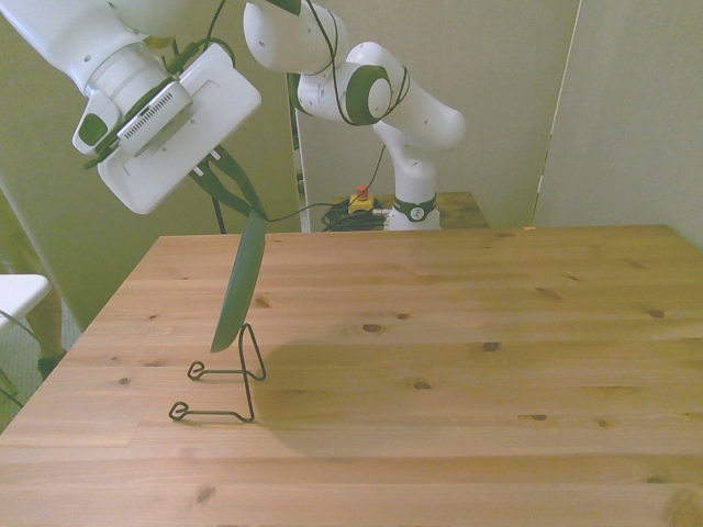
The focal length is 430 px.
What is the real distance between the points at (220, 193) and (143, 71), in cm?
14.5
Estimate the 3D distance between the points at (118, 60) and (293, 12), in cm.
28.2
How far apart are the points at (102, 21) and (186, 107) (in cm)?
10.7
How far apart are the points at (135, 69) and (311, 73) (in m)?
0.392
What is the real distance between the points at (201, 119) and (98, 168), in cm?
12.4
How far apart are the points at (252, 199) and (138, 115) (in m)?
0.146
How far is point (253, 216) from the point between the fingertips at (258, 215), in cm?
1.2
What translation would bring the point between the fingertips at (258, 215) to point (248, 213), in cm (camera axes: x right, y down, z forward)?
-0.9, -0.1, -1.3
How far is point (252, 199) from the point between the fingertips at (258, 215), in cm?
2.5
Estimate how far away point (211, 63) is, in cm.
46.6
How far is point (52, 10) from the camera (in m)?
0.412
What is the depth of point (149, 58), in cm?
45.4
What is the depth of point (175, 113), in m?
0.477
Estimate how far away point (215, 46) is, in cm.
47.6
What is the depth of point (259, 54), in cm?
66.4
